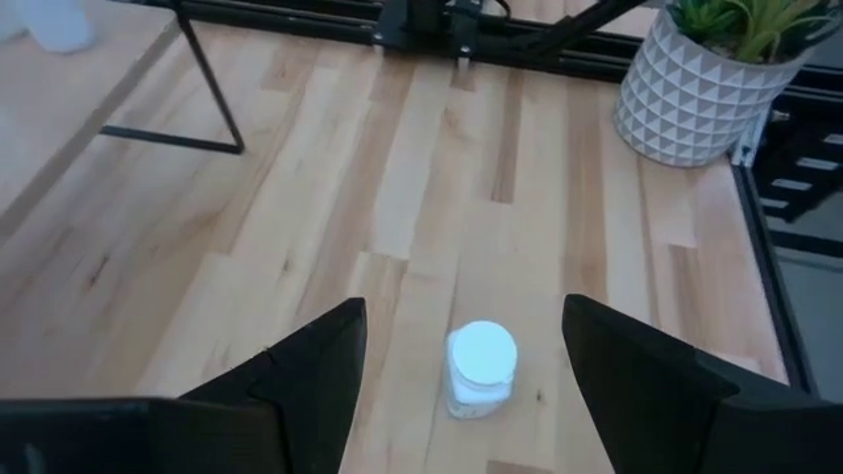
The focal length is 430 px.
If the image centre were the origin and the x-axis pointed left, would the potted plant's x value be negative or positive?
negative
In the camera's view, which way would the white bottle located at (x=481, y=350) need to slide to line up with the potted plant: right or left?
right
